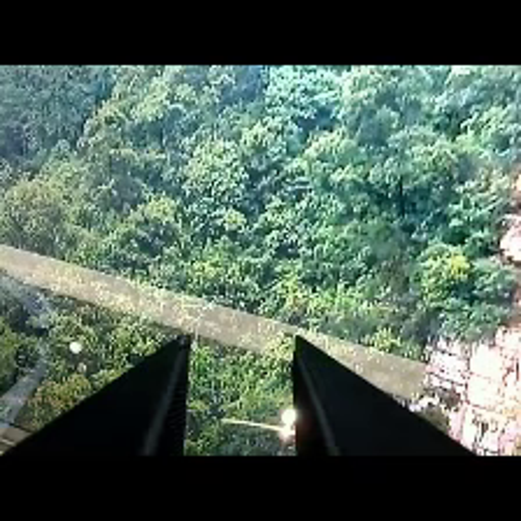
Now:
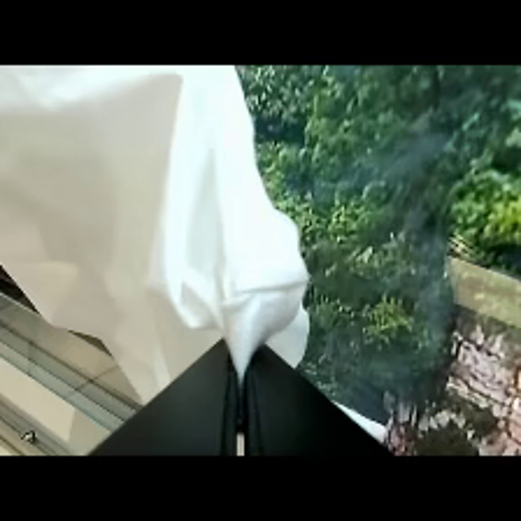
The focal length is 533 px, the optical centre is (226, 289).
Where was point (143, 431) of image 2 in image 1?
on the gripper
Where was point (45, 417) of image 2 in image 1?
out of view
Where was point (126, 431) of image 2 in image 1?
on the gripper
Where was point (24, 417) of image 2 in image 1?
out of view
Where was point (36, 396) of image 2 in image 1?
out of view
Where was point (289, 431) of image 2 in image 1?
on the gripper
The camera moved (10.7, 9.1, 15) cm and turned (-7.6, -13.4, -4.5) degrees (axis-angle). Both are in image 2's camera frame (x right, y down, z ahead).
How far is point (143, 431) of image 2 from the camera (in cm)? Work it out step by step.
In image 1: it moves with the camera, so can't triangulate
Depth by eye ≈ 10.5 cm
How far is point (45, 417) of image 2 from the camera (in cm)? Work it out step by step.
In image 1: out of view, so can't triangulate
Depth by eye ≈ 41.9 cm
